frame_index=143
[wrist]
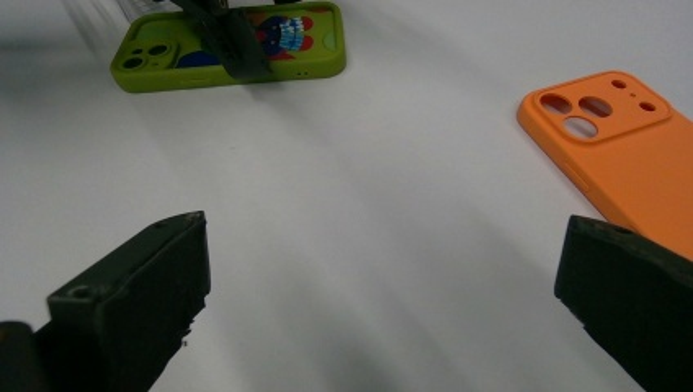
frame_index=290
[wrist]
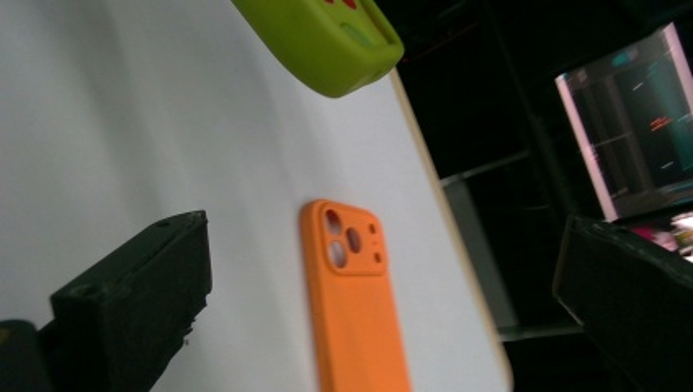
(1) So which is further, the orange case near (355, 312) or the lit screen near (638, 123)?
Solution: My answer is the lit screen.
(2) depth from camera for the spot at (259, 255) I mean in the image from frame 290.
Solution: It's roughly 18.1 centimetres from the lens.
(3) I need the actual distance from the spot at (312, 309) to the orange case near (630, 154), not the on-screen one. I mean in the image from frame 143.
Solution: The distance is about 17.2 centimetres.
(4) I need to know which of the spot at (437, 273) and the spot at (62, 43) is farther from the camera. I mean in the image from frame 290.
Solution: The spot at (437, 273) is more distant.
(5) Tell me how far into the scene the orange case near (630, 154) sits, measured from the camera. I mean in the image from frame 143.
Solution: I'd say 17.6 centimetres.
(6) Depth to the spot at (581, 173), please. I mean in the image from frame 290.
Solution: Somewhere near 131.6 centimetres.
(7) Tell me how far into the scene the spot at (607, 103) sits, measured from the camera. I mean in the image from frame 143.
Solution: It's 19.5 centimetres away.
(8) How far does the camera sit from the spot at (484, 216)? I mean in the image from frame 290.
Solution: Approximately 179.2 centimetres.
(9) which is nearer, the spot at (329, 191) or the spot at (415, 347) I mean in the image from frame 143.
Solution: The spot at (415, 347) is closer to the camera.
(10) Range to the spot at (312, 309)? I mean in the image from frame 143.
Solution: Somewhere near 14.6 centimetres.
